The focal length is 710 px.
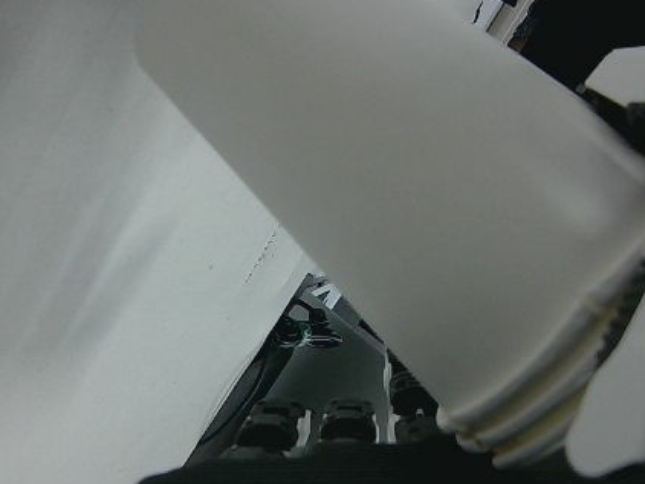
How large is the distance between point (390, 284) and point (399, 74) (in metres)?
0.037

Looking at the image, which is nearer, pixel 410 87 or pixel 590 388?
pixel 590 388

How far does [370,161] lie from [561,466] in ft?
0.188

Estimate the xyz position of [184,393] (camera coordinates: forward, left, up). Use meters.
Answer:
(0.481, 0.093, -0.102)

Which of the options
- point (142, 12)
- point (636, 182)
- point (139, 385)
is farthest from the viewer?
point (139, 385)

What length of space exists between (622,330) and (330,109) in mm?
62

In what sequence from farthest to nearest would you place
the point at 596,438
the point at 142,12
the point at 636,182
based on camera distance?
1. the point at 142,12
2. the point at 636,182
3. the point at 596,438

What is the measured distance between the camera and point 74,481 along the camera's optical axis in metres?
0.402

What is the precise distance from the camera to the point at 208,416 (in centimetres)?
58.4

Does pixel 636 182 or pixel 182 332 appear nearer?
pixel 636 182

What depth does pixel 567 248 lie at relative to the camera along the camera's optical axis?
0.104m

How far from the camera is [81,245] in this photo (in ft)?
0.845

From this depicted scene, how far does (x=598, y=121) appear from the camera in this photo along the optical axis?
4.47 inches

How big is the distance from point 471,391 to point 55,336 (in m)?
0.212

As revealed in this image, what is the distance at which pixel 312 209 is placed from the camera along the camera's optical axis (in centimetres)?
13.2

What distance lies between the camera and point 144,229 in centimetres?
29.1

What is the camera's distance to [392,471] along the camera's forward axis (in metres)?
0.098

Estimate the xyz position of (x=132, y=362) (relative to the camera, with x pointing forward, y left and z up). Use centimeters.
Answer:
(36.9, 9.8, -6.2)

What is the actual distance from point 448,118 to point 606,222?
0.031 meters

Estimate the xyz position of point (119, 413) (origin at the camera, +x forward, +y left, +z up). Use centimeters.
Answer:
(40.0, 11.3, -9.5)

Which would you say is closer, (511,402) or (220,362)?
(511,402)

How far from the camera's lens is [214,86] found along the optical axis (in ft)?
0.480

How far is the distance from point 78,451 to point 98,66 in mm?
246
